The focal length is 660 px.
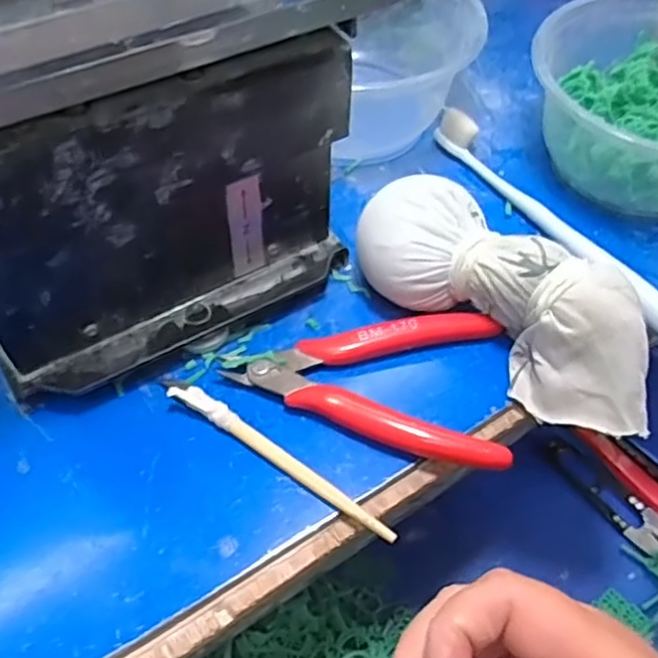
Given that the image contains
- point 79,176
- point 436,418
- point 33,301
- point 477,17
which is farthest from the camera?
point 477,17

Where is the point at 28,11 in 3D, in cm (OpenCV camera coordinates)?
(-7.3, -7.7, 17.3)

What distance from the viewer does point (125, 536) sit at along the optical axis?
9.62 inches

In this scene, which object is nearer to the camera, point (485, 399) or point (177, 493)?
point (177, 493)

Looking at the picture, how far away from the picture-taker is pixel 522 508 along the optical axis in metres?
0.390

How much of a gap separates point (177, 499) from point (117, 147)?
128 millimetres

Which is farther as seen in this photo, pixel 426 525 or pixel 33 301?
pixel 426 525

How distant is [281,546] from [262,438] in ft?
0.147

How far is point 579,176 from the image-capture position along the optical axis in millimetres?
344

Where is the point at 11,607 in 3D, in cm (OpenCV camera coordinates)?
(-11.1, 9.8, 22.7)

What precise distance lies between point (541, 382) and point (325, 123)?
13.7 centimetres

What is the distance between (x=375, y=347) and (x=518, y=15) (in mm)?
316

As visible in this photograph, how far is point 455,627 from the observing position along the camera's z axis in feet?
0.575

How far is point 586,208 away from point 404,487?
7.51 inches

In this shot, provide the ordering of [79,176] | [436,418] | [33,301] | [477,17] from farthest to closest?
1. [477,17]
2. [436,418]
3. [33,301]
4. [79,176]

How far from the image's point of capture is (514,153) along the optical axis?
15.16 inches

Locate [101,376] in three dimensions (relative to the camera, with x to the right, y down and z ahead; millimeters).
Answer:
(-91, 20, 270)

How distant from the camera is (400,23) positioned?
1.360 ft

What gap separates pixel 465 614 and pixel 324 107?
0.608 feet

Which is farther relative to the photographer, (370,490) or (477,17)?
(477,17)

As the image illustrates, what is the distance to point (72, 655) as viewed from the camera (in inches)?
8.53

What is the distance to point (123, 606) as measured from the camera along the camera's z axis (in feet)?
0.748

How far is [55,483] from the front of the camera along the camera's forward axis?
258 millimetres
